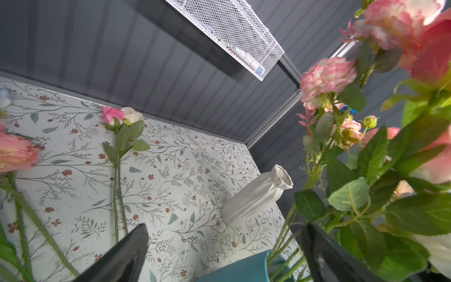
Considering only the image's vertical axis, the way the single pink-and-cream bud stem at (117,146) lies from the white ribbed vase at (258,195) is up.
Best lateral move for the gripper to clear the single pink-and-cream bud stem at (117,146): right.
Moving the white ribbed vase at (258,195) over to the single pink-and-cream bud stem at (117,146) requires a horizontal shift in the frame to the left.
